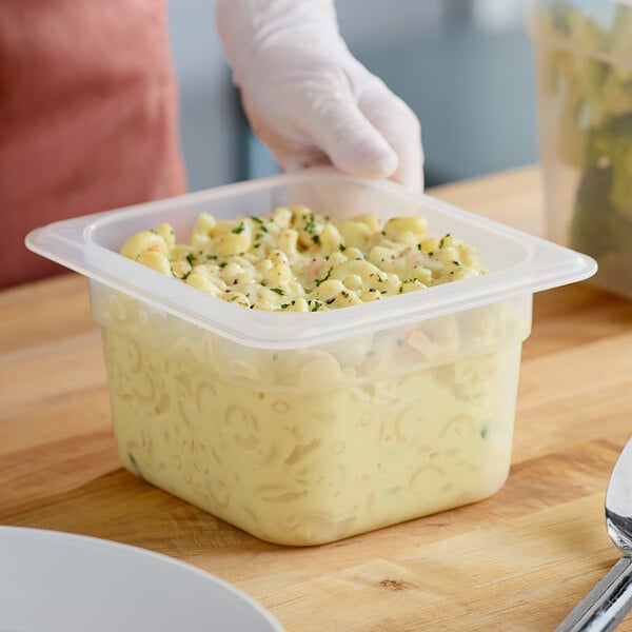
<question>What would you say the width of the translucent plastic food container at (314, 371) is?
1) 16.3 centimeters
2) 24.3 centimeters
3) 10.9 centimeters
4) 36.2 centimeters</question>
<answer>1) 16.3 centimeters</answer>
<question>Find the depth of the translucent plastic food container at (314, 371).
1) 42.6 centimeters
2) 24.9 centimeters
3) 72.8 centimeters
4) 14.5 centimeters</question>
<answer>3) 72.8 centimeters</answer>
